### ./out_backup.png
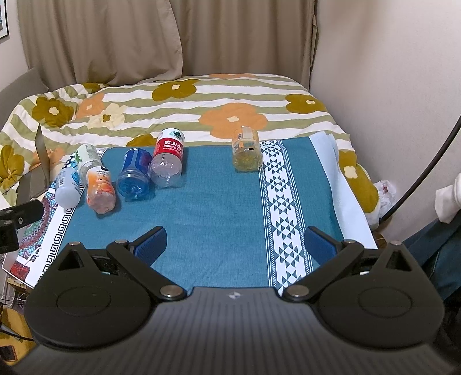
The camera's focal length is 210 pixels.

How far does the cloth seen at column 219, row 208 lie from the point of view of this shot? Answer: 37.8 cm
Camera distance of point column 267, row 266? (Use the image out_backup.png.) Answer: 30.1 cm
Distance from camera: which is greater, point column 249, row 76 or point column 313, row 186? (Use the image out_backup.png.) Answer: Point column 249, row 76
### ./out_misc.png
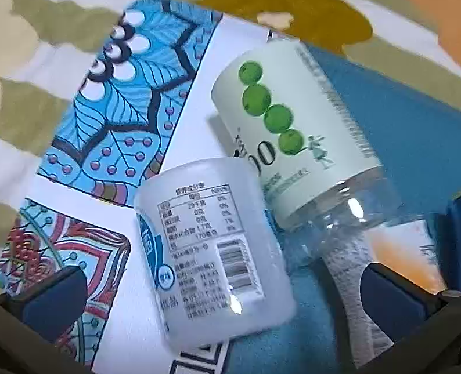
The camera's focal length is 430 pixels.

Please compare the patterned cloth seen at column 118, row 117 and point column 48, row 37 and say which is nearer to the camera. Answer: The patterned cloth seen at column 118, row 117
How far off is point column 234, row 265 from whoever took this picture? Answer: 17.1 cm
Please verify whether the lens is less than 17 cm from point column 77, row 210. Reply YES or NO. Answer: NO
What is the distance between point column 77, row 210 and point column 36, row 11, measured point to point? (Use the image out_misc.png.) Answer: 40.9 cm
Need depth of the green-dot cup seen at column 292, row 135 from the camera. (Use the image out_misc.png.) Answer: 20.1 cm
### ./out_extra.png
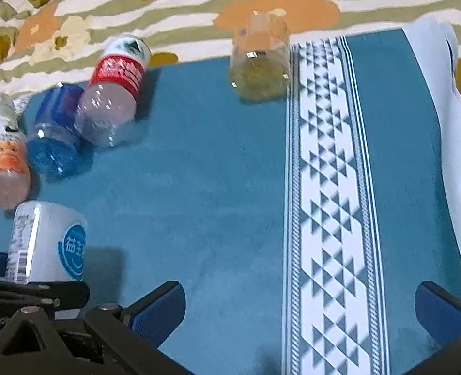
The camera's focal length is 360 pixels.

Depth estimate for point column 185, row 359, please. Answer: 23.4 cm
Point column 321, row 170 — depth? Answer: 29.2 cm
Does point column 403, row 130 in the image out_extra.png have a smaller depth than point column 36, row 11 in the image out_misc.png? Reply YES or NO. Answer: YES
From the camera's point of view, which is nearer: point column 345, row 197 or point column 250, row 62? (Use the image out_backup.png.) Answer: Point column 345, row 197
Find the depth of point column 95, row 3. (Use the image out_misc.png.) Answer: 52.1 cm
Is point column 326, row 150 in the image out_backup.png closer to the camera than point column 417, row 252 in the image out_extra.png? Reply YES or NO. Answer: NO
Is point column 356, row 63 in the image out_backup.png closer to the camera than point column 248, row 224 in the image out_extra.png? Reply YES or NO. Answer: NO
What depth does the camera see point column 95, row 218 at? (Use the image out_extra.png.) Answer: 32.4 cm
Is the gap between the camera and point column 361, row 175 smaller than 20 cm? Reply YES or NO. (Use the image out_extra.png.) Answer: NO
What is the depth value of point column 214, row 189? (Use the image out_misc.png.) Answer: 18.3 cm
